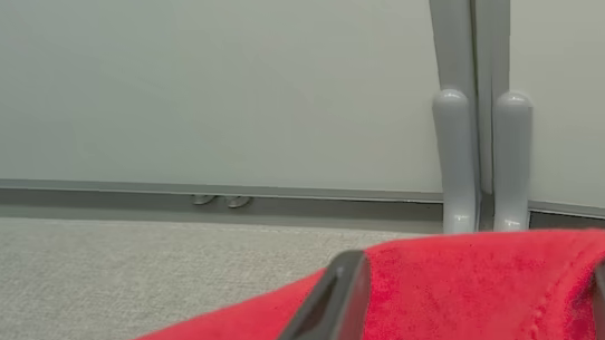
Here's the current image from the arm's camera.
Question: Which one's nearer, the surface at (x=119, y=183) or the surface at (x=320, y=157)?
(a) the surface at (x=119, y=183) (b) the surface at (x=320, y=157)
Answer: (b)

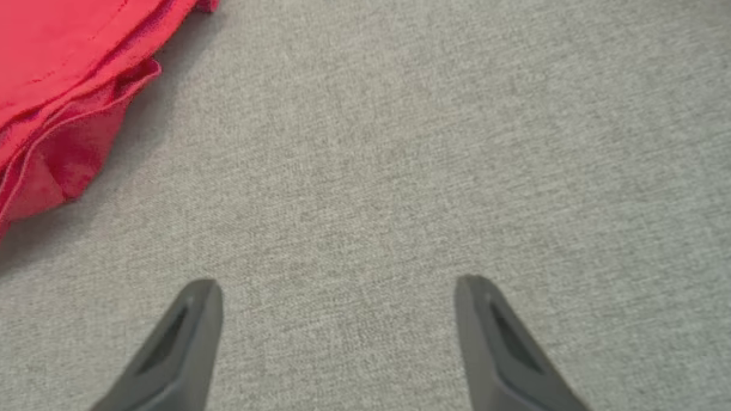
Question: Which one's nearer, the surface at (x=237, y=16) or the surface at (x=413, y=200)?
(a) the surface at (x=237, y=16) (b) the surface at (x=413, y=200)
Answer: (b)

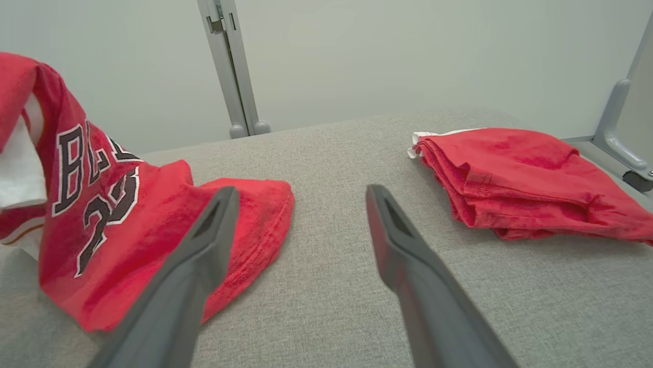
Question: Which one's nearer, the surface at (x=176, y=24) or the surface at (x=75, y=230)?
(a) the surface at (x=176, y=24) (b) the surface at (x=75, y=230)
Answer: (b)

